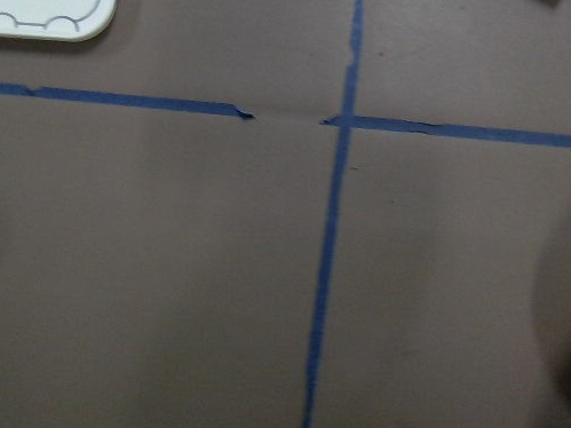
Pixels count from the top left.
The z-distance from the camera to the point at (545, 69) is 408 millimeters.
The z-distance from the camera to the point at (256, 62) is 423 millimeters.
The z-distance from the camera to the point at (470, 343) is 393 millimeters.
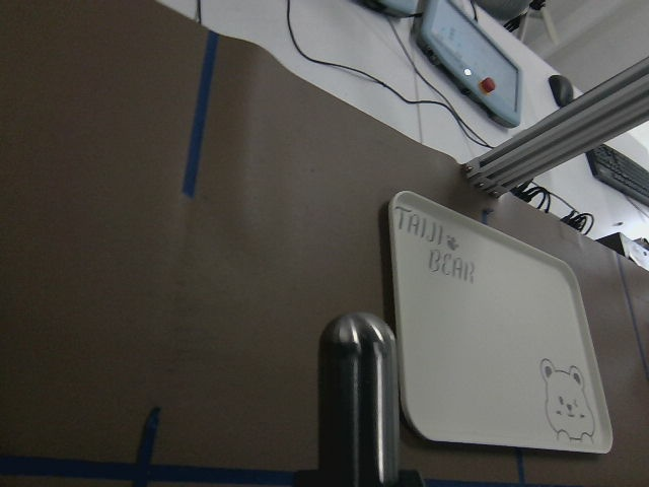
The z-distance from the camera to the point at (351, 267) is 458 millimeters.
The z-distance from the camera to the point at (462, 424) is 473 millimeters.
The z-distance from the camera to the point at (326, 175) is 482 millimeters.
